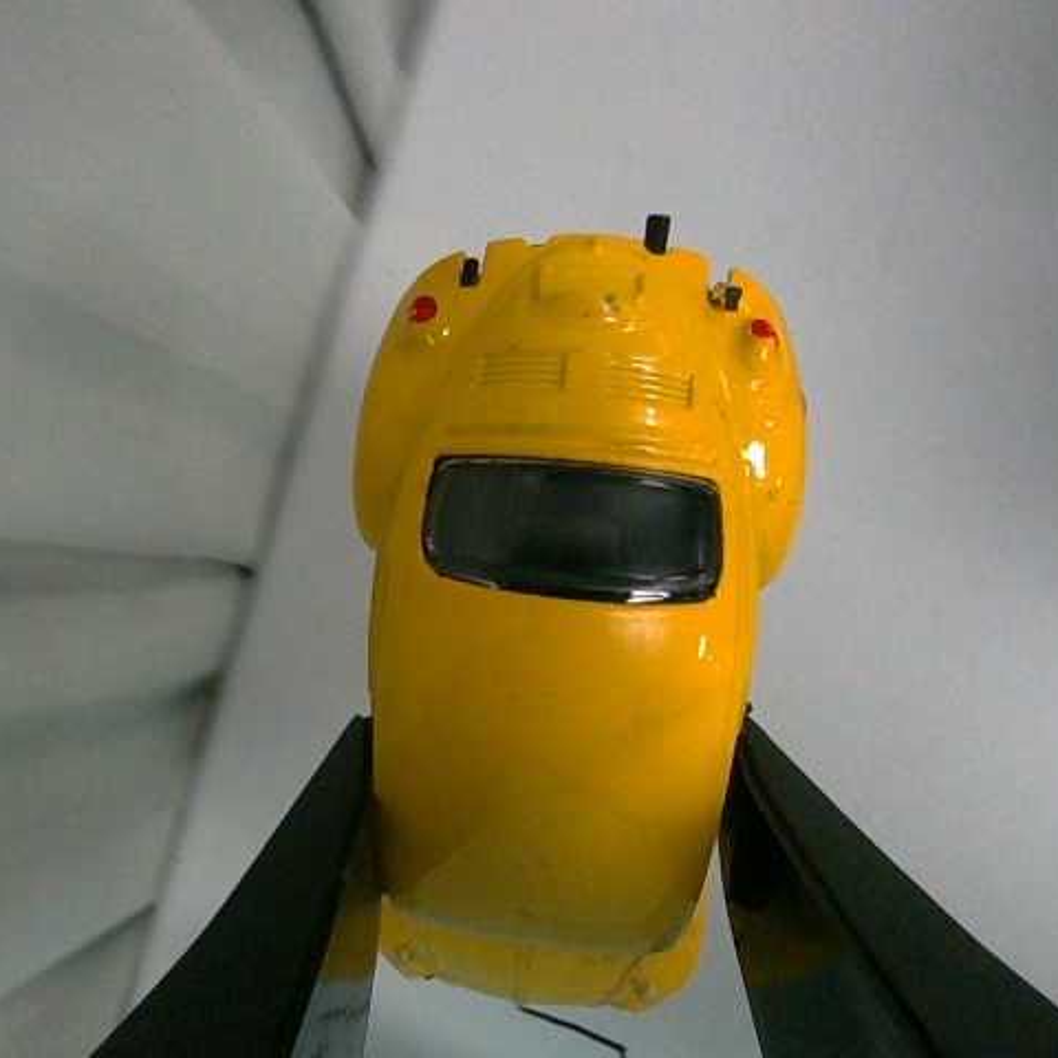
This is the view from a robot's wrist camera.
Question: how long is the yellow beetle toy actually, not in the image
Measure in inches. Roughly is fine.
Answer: ~3 inches

